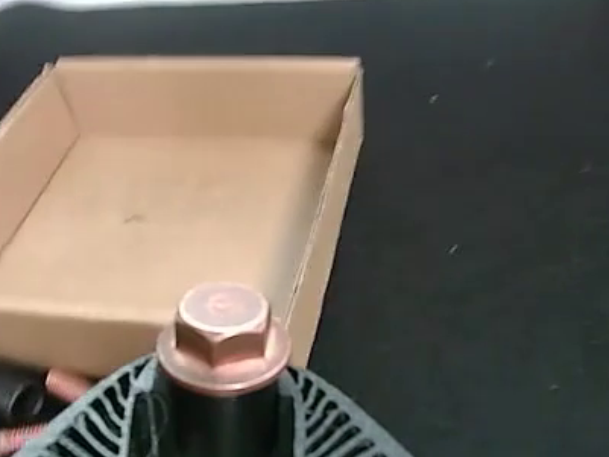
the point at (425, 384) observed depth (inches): 9.6
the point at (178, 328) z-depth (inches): 4.2
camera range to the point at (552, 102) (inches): 14.1
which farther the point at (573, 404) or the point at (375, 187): point at (375, 187)
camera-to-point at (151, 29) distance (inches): 18.5
